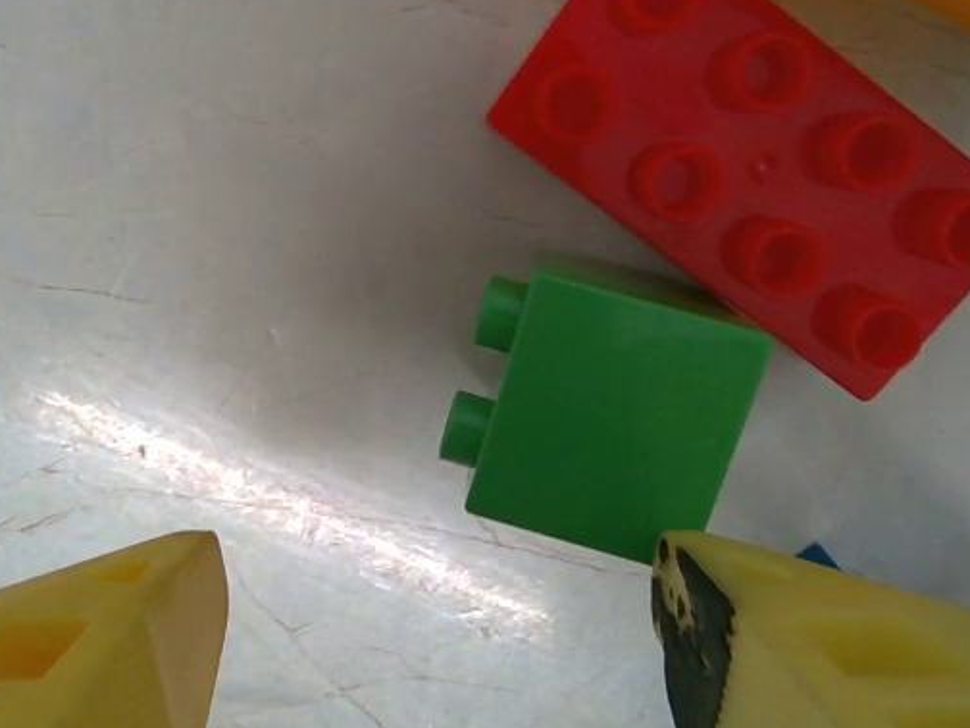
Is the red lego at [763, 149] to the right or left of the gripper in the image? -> right
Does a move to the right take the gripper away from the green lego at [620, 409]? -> no
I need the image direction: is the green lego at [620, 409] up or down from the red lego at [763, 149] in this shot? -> down
